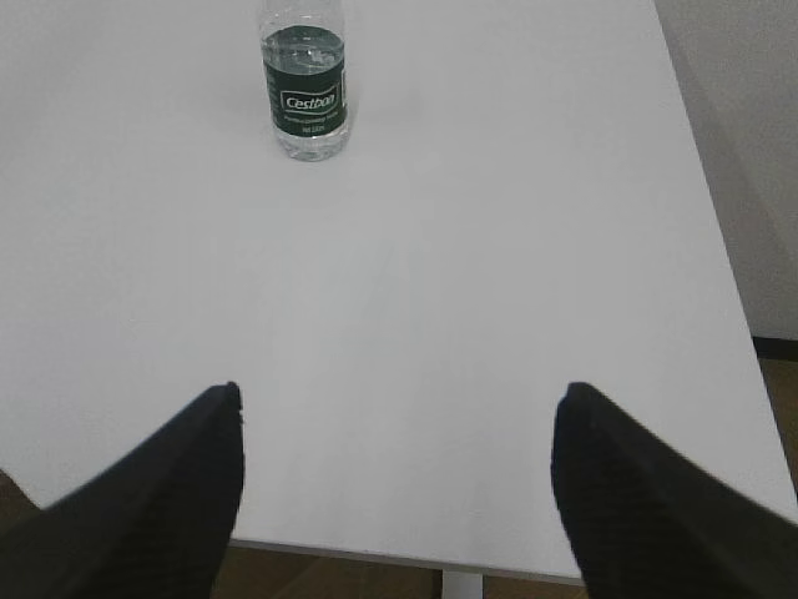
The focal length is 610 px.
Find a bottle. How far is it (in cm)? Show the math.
Position in the image: (303, 90)
Opposite edges: (266, 82), (345, 77)
Size in the image = sqrt((345 - 266)^2 + (82 - 77)^2) = 79 px
Actual size: about 5.9 cm
Distance from the camera = focal length * actual size / size in the image = 610 * 5.9 / 79 = 45.6 cm
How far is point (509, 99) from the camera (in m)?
0.56
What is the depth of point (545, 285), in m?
0.43
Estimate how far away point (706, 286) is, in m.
0.42
